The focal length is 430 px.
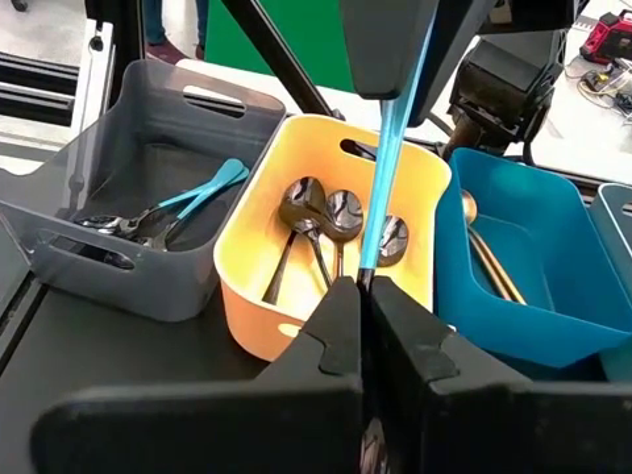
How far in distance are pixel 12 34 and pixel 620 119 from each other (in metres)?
3.859

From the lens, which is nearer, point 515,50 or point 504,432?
point 504,432

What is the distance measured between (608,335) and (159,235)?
33.2cm

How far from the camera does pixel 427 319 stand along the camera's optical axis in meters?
0.081

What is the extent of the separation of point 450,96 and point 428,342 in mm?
414

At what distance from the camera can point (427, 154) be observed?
0.362 m

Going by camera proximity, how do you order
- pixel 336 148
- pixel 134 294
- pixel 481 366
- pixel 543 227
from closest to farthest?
pixel 481 366
pixel 134 294
pixel 336 148
pixel 543 227

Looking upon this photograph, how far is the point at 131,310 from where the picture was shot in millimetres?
288

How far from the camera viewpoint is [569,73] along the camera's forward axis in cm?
356.6

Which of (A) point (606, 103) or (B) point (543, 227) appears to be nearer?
(B) point (543, 227)

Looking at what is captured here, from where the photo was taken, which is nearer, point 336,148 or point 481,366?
point 481,366

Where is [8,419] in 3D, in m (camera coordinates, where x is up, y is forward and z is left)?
(-0.098, 0.231, 0.166)

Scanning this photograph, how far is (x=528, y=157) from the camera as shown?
442 mm

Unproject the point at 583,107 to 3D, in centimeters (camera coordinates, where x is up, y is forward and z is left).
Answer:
(96.4, 312.9, -199.2)

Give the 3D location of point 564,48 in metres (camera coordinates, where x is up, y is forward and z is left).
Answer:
(0.167, 0.372, -0.219)

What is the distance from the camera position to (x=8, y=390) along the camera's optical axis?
241mm

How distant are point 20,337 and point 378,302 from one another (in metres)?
0.272

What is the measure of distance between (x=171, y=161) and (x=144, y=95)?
0.062 m

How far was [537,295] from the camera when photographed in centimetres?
38.8

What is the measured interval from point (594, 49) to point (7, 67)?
4.477 meters

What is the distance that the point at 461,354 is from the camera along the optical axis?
0.222 feet

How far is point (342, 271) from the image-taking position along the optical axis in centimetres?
35.3

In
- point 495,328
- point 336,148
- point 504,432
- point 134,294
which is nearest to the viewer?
point 504,432
